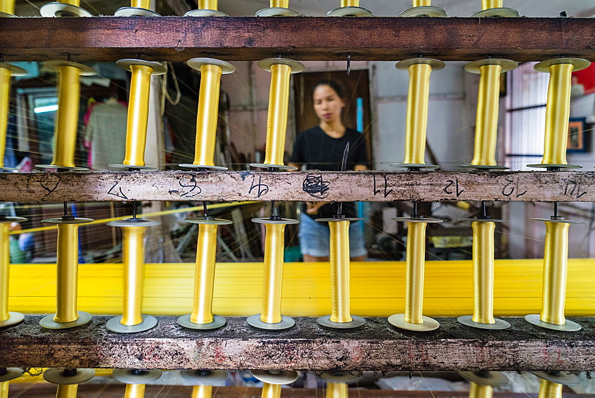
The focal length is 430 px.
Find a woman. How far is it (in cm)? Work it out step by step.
Pixel: (328, 159)
Edges: (326, 259), (330, 82)
Apparent size = sqrt((330 - 326)^2 + (259 - 82)^2) = 177 px
Physical size: about 95.0 cm
Distance = focal length * physical size / apparent size = 430 * 95.0 / 177 = 230.8 cm
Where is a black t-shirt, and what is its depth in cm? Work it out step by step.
Pixel: (329, 159)
Edges: (318, 126), (346, 216)
Apparent size = sqrt((346 - 318)^2 + (216 - 126)^2) = 94 px
Physical size: about 50.4 cm
Distance = focal length * physical size / apparent size = 430 * 50.4 / 94 = 230.6 cm
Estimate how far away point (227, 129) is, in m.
2.302
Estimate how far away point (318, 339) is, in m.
1.234
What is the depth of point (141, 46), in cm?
122.3
